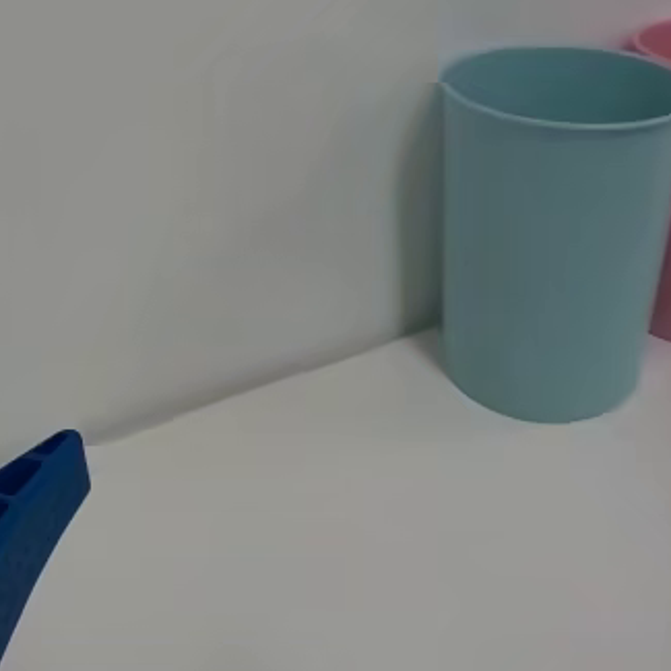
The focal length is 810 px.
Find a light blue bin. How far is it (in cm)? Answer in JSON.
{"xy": [558, 199], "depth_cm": 47.7}
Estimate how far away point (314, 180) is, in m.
0.557
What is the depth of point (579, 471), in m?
0.522
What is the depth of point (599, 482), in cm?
51.3
